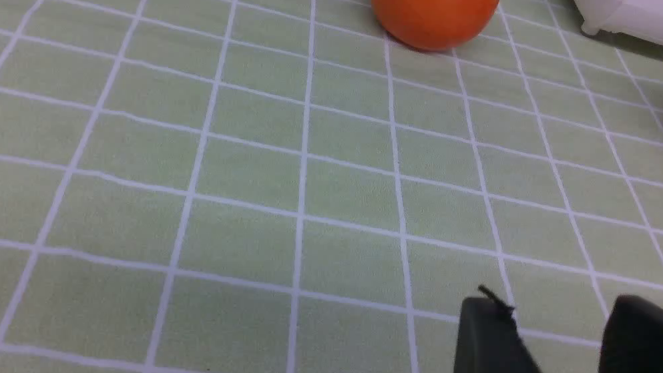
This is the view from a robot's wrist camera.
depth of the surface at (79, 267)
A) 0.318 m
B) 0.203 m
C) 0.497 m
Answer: B
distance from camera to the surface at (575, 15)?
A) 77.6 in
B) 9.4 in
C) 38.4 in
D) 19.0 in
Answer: D
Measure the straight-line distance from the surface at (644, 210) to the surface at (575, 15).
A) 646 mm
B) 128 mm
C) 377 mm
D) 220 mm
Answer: D
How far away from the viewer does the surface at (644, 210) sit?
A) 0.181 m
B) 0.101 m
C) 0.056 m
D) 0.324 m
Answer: D
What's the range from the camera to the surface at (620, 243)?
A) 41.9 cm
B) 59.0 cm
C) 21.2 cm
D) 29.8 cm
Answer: D
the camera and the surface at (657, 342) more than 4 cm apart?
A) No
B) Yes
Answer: B
